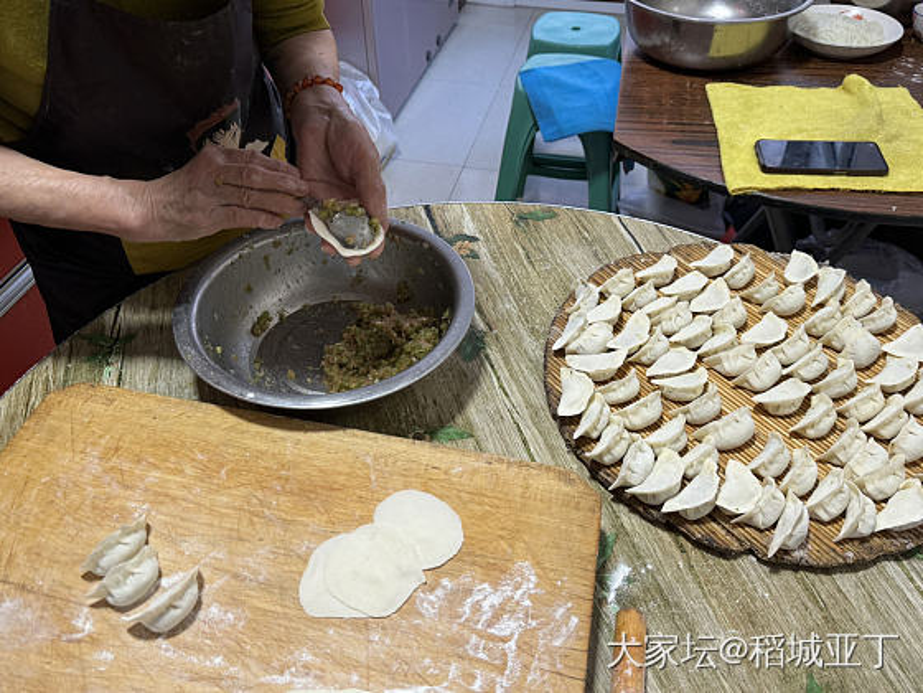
From where the picture was taken, the folded dumpling located at (790, 525) is about 31.7 inches away.
Between the red string bracelet located at (307, 86) and the metal mixing bowl located at (309, 311), the distance is 9.5 inches.
The camera sees the metal mixing bowl located at (309, 311) at a depth of 42.0 inches.
In the depth comparison of the spot at pixel (277, 352) and the smartphone on table located at (821, 157), the closer one is the spot at pixel (277, 352).
Between the red string bracelet located at (307, 86) and the spot at pixel (285, 195), the one lying at greater depth is the red string bracelet located at (307, 86).
Measured from the camera, the spot at pixel (147, 108) is 38.7 inches away.
